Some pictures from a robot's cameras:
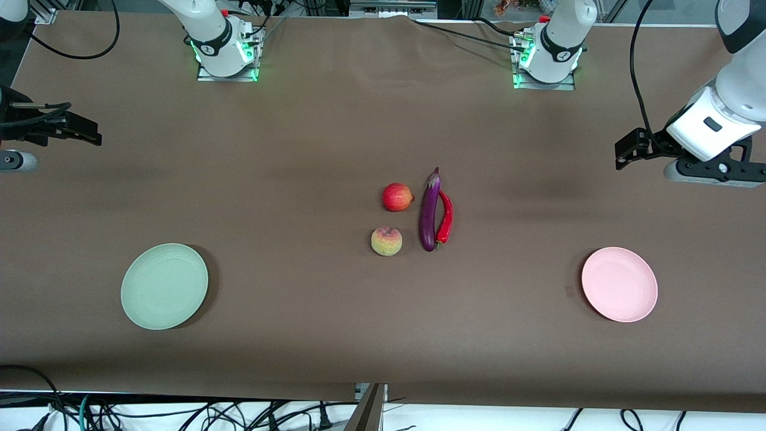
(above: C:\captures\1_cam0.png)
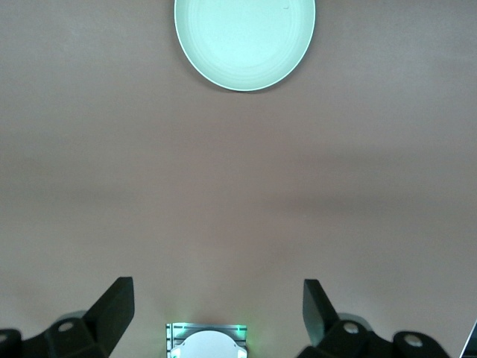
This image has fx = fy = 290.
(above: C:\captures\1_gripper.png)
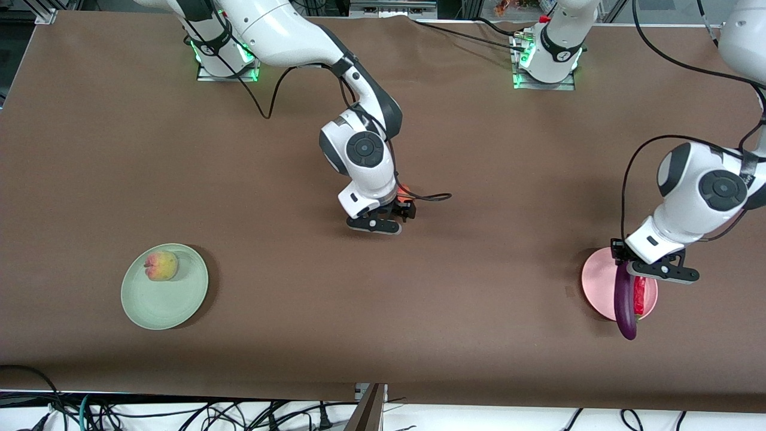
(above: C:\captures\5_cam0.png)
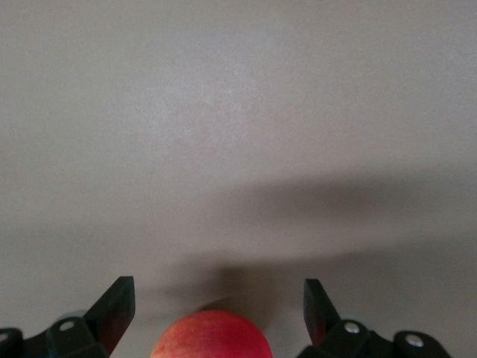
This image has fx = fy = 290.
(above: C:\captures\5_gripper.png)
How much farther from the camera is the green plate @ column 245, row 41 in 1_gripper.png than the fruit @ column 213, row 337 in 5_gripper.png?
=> 0.323 meters
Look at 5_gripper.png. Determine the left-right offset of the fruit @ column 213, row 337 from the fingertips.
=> 0.005 meters to the left
